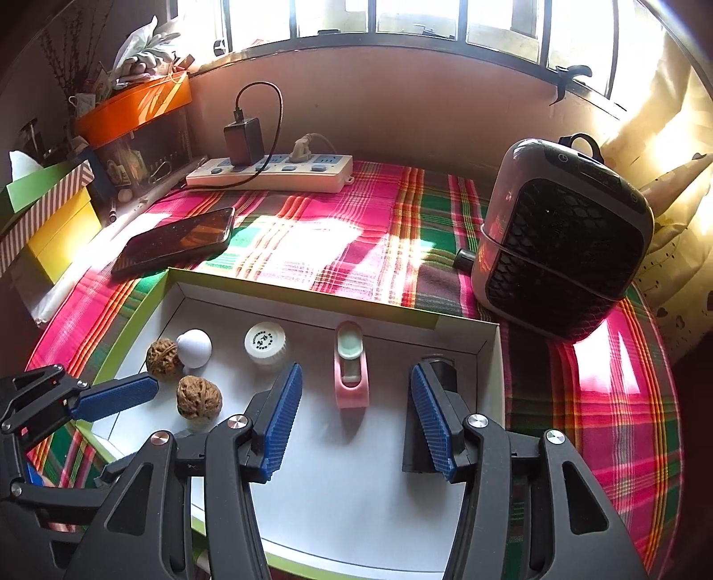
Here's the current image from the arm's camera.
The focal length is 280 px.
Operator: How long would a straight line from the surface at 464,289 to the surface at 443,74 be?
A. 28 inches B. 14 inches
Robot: B
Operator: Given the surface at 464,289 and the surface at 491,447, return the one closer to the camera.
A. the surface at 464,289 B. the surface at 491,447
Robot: B
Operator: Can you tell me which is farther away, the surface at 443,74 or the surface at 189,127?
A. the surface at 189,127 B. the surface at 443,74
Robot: A
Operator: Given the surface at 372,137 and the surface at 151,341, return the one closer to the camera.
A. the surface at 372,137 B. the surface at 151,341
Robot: B
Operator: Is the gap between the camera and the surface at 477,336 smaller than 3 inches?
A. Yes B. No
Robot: B
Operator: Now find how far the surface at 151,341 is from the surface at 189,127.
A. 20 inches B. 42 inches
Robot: A
